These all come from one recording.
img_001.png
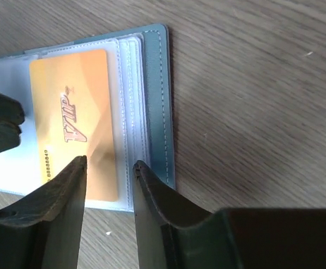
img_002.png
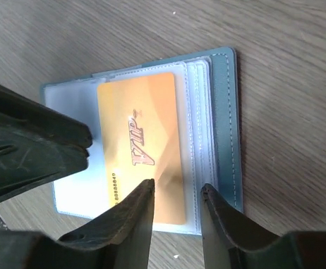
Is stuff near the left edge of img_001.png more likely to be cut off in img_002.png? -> No
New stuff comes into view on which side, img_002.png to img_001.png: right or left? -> Right
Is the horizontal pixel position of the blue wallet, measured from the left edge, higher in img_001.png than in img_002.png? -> No
